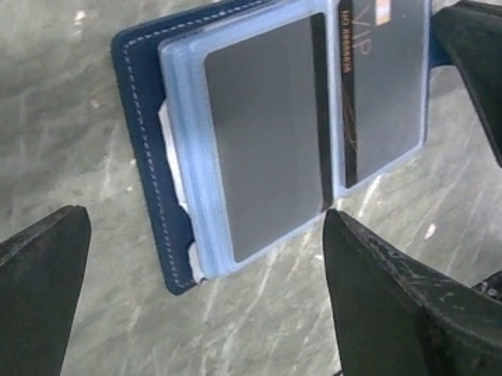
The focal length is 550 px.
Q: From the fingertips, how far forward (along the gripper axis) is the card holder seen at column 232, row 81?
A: ~5.3 cm
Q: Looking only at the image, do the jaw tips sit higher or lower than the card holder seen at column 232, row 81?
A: lower
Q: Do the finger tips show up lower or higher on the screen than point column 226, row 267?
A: higher
